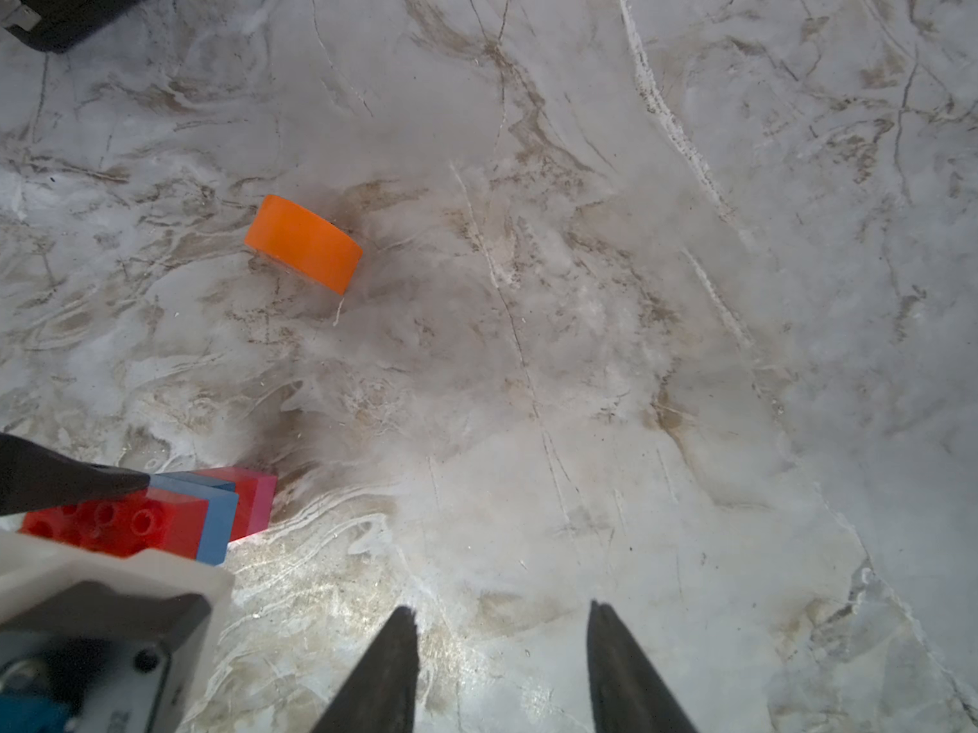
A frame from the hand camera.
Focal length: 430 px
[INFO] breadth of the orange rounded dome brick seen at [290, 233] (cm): 3
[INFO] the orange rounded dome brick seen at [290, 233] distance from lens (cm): 25
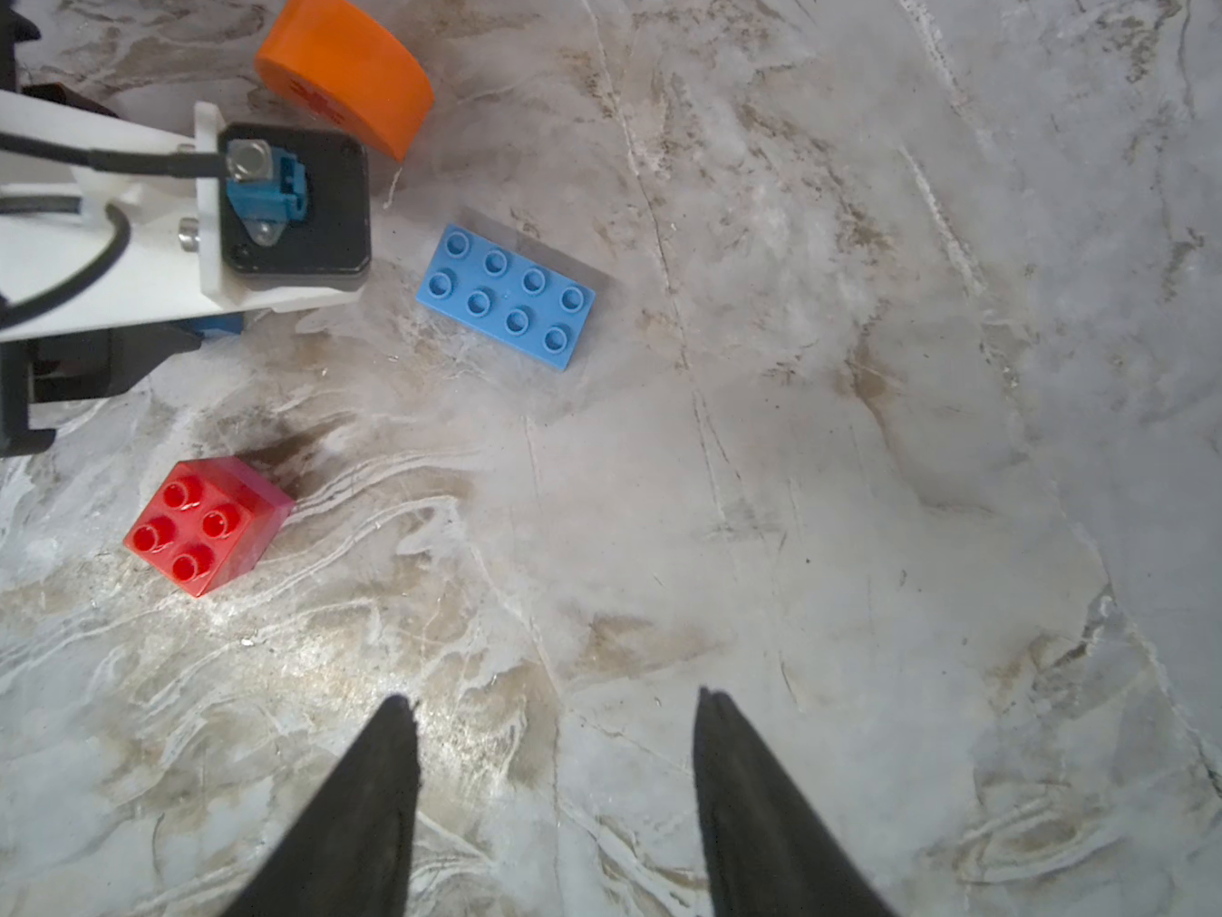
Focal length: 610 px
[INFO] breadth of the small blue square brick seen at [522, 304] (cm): 3
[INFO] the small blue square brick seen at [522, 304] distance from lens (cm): 24
